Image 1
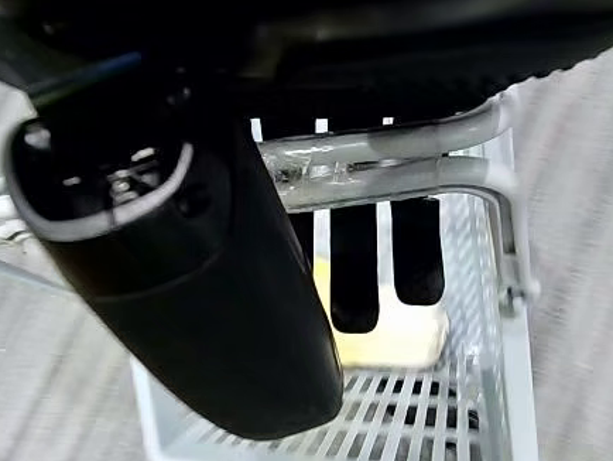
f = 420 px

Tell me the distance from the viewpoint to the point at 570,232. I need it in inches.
21.7 in
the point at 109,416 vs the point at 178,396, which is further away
the point at 109,416
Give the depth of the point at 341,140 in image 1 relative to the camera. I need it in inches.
3.4 in
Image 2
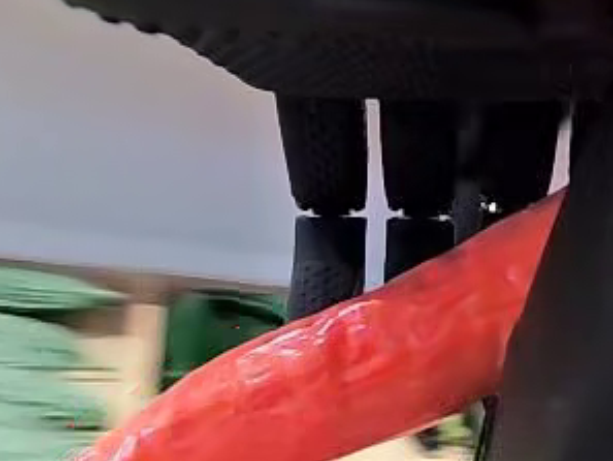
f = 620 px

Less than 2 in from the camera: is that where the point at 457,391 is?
no
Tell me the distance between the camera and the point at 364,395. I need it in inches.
3.9 in
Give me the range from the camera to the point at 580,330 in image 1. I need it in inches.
20.2 in
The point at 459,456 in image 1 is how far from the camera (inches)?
10.7 in
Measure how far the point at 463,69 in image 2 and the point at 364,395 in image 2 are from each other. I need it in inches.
2.0 in
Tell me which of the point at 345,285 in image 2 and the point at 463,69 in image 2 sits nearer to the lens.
the point at 463,69 in image 2
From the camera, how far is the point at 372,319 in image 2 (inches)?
4.0 in
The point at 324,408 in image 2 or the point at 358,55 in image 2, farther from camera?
the point at 324,408 in image 2
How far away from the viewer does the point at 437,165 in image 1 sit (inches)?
3.6 in
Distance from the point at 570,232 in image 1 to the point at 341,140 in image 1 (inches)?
22.7 in
